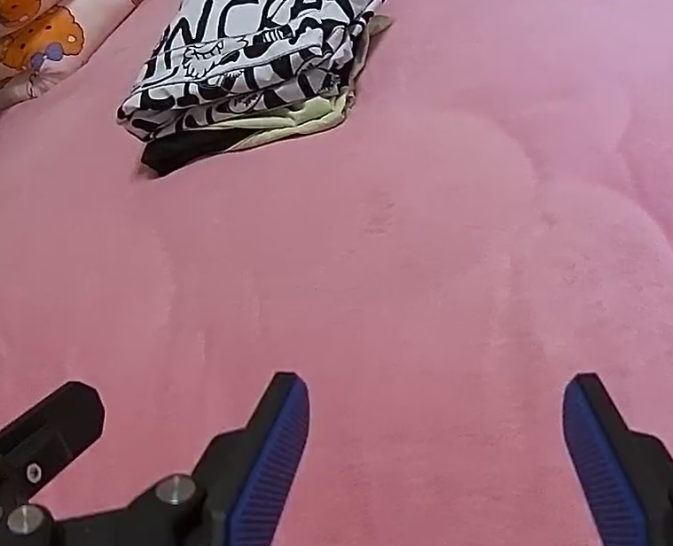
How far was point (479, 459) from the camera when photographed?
0.302 metres

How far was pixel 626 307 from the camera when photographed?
1.053ft

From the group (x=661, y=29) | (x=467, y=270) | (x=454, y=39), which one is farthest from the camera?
(x=454, y=39)

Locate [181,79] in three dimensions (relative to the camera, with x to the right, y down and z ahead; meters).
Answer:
(-0.190, -0.222, 0.595)

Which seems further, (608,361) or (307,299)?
(307,299)

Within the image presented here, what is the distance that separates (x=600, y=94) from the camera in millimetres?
446

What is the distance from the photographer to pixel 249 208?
52.4 centimetres

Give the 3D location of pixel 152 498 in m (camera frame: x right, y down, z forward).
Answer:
(-0.032, 0.038, 0.083)

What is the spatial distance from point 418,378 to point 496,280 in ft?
0.298

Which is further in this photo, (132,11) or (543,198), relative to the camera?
(132,11)

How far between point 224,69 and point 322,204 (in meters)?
0.218

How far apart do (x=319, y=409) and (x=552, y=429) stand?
0.507 feet

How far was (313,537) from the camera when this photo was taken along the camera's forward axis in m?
0.310

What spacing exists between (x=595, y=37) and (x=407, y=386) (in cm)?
42.2

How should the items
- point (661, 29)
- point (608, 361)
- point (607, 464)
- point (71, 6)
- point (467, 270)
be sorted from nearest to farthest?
point (607, 464)
point (608, 361)
point (467, 270)
point (661, 29)
point (71, 6)

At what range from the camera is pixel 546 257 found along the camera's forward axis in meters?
0.369

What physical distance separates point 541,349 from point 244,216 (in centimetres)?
30.8

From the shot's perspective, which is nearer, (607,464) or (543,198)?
(607,464)

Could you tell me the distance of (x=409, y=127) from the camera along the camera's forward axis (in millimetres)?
516

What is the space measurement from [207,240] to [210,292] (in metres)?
0.067

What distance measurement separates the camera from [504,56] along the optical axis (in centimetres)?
53.1

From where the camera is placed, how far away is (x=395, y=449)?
0.326 m

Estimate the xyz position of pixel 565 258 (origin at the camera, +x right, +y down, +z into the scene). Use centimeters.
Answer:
(16.2, -0.9, 36.2)
